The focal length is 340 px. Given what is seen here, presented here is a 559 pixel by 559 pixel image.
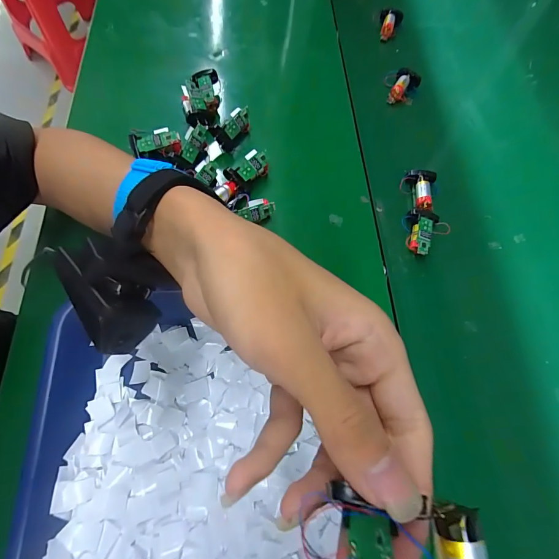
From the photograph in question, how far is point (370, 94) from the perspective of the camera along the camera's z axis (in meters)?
0.46

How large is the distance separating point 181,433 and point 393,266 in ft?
0.84

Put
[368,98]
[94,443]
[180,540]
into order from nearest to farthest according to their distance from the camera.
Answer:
[180,540] < [94,443] < [368,98]

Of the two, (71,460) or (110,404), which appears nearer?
(71,460)

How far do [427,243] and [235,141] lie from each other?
241mm

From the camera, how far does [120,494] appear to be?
0.24 metres

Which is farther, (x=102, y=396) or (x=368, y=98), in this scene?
(x=368, y=98)

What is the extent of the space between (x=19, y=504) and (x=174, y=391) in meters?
0.12

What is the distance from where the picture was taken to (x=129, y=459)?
253 millimetres

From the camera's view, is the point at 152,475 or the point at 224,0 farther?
the point at 224,0

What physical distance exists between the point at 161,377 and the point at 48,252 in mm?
161

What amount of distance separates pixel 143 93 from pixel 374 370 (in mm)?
585

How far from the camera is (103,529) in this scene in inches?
9.14

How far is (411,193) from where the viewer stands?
15.36 inches

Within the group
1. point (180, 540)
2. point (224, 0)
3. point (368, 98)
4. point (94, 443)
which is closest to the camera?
point (180, 540)

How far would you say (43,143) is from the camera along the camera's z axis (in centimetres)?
25.9

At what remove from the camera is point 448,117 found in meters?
0.46

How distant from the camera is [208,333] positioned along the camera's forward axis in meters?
0.30

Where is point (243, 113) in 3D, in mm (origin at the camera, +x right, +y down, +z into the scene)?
(-40, -183, 377)

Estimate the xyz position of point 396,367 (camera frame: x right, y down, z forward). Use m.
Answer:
(0.046, 0.034, 0.134)

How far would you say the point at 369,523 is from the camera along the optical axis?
118 mm

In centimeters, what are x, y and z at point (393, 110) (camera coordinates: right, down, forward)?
(15.0, -22.2, 44.8)

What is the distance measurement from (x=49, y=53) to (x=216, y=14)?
128.1cm
